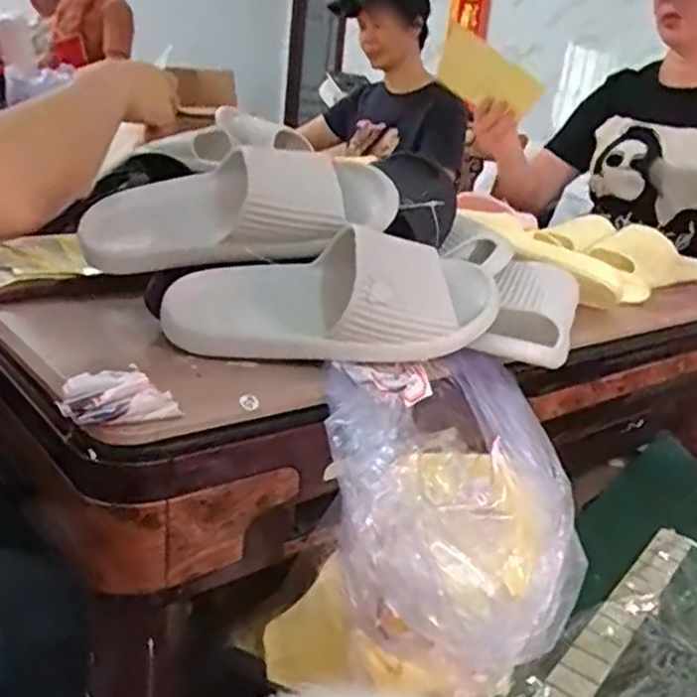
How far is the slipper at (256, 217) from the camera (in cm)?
58.3
